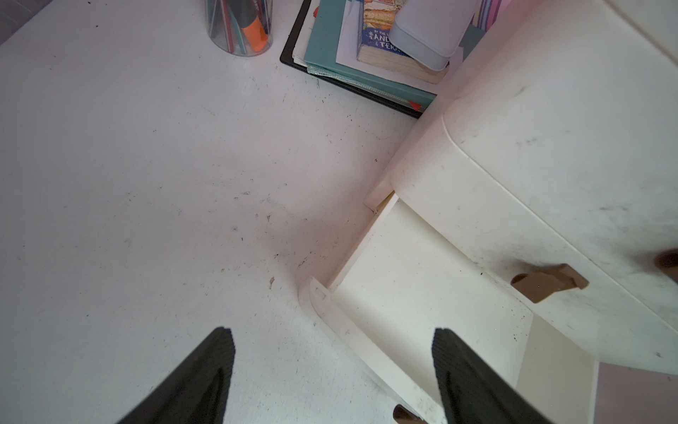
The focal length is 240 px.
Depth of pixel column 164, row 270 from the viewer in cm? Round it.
21cm
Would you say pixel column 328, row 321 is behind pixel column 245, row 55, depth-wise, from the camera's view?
no
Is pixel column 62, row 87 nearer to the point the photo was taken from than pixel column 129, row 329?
no
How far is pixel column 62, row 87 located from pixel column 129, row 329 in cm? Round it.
24cm
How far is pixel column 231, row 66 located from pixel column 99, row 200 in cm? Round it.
20cm
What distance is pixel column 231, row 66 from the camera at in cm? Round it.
31cm
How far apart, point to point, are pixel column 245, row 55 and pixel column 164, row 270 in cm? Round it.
27cm
